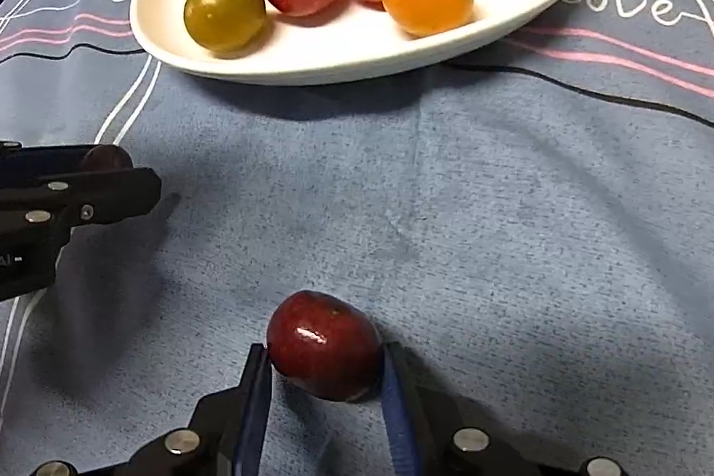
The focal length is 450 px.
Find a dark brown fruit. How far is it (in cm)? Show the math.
Location: (324, 344)
Edge pixels: (300, 387), (351, 307)
Apparent span = √((351 − 300)² + (387 − 307)²) = 95 px
True span ≈ 2.5 cm
Distance from the camera = focal length × true span / apparent span = 450 × 2.5 / 95 = 11.8 cm
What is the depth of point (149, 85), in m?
0.22
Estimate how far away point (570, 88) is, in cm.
14.9
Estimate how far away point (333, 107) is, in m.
0.18
